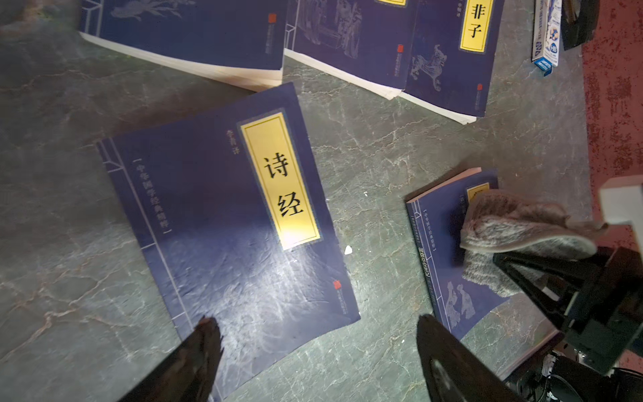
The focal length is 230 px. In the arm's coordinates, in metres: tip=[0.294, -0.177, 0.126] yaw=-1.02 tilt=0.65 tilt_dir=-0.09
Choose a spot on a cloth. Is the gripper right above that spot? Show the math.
Cloth: at (515, 226)
Going straight down, the gripper lands at: (273, 273)
Gap right in the picture ~ 0.254 m
Gap up in the picture ~ 0.026 m
Picture right, in the arm's axes = (cos(yaw), sin(yaw)) = (cos(-1.02), sin(-1.02)) = (0.523, -0.852)
Picture up, in the arm's axes = (-sin(yaw), cos(yaw)) = (0.852, 0.523)
Move = gap right * picture right + gap up * picture up = 0.254 * (0.523, -0.852) + 0.026 * (0.852, 0.523) = (0.155, -0.203) m
New position = tip + move = (0.294, -0.177) + (0.155, -0.203) = (0.449, -0.380) m
Length of the move = sqrt(0.155**2 + (-0.203)**2) = 0.255 m
Lined up (within 0.02 m)? 0.255 >= 0.02, so no
